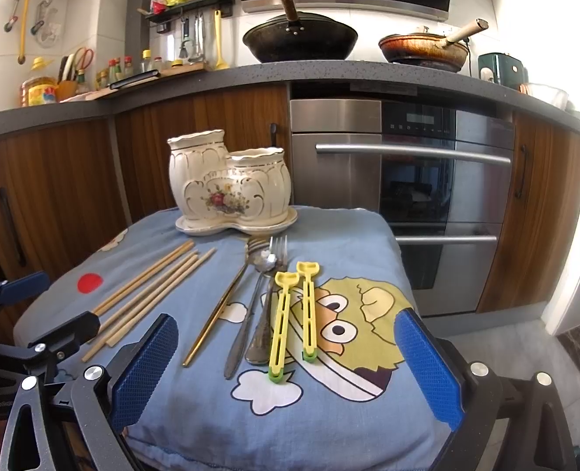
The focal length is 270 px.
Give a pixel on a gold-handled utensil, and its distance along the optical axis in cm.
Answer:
[217,313], 22.8 cm

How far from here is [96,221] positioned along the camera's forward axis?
545 mm

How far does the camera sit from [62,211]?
0.43m

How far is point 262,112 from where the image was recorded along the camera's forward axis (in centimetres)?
54.7

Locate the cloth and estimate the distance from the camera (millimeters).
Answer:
(309, 423), 132 millimeters

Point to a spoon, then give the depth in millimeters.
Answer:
(252, 307), 238 millimeters

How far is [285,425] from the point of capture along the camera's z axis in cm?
13.1

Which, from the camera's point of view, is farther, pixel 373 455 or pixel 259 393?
pixel 259 393

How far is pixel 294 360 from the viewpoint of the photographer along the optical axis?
7.11 inches

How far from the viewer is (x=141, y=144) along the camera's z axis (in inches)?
23.25

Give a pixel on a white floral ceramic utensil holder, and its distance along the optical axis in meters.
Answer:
[230, 187], 0.344 meters

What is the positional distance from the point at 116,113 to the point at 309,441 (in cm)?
75.3

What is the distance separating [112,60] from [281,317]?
112.2 centimetres

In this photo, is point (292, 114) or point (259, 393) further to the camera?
point (292, 114)

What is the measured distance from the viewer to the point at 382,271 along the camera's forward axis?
279 millimetres

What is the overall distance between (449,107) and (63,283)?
81.9 cm

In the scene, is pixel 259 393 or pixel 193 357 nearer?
pixel 259 393

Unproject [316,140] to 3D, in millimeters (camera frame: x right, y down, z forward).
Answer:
(57, -208, 565)

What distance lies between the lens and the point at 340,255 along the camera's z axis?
322mm

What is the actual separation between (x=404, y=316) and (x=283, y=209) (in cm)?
28.4

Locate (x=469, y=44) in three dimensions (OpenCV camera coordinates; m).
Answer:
(0.818, -0.875, 0.783)

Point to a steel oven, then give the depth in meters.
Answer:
(401, 195), 0.600 meters
